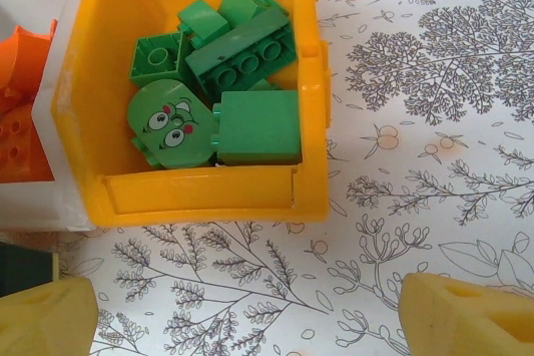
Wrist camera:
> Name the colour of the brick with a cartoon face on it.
The brick with the cartoon face is green.
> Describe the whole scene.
A yellow bin holding several green toy bricks, one with a smiling cartoon face, sits on a white surface printed with line drawings of plants. To its left is part of a pale container with orange pieces in it. Two yellow gripper jaws show at the bottom corners of the view.
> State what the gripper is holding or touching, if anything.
Nothing; the jaws are open and empty.
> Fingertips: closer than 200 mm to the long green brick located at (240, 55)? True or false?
true
